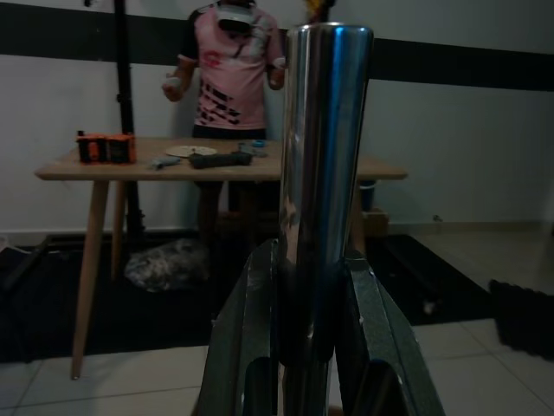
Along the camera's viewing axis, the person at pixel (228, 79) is 1.35m out.
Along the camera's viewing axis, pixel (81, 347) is 1.00m out.
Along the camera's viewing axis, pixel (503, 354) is 1.22m out.
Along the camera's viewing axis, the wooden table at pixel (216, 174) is 0.94m out.
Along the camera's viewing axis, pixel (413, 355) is 0.07m out.
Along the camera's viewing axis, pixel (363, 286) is 0.08m out.
